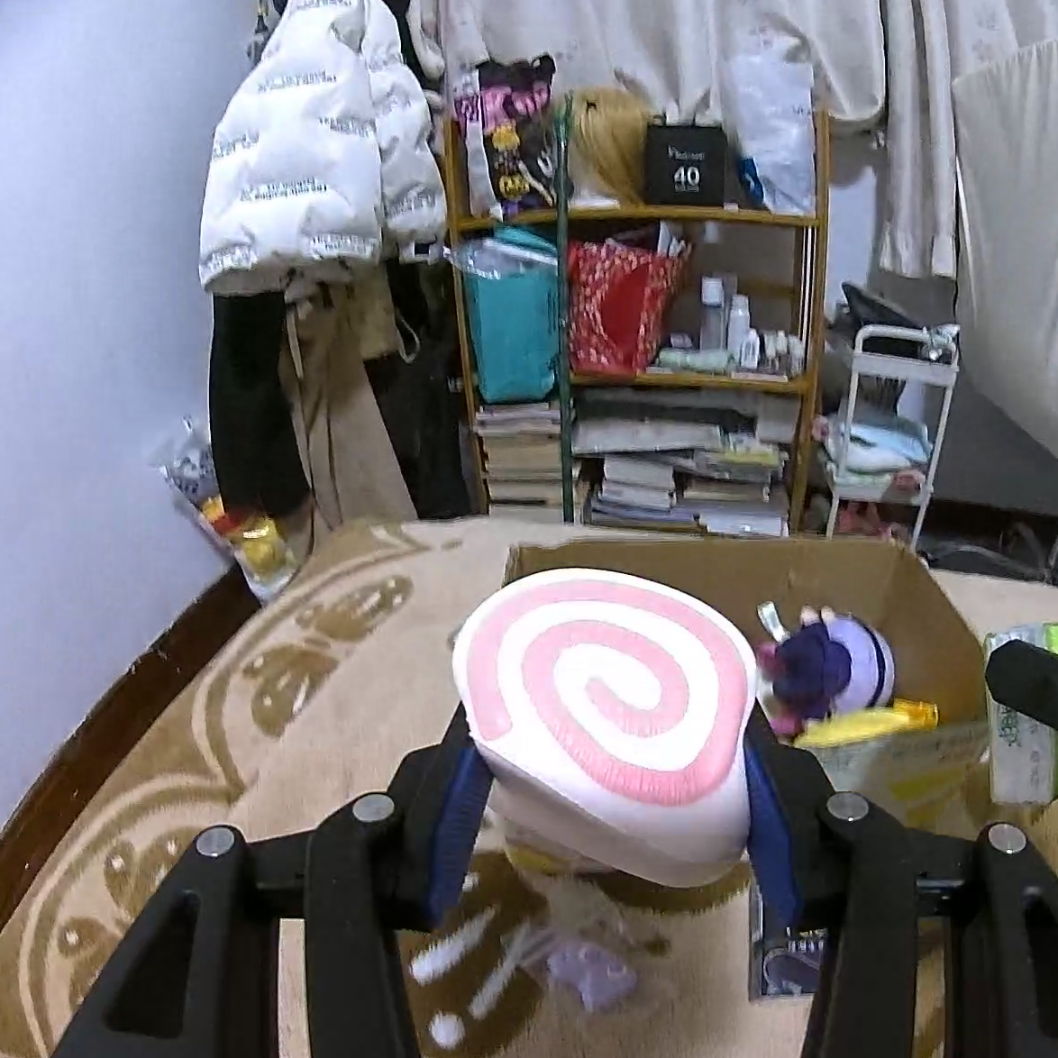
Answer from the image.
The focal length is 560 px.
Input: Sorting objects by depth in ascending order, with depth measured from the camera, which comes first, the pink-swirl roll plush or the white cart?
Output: the pink-swirl roll plush
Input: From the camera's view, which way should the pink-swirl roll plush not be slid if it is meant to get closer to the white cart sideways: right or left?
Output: left
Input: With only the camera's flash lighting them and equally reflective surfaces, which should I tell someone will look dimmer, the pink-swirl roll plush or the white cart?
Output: the white cart
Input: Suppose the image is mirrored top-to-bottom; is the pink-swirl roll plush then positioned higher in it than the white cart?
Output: yes
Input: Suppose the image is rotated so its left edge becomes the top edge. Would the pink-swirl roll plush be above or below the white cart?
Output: above
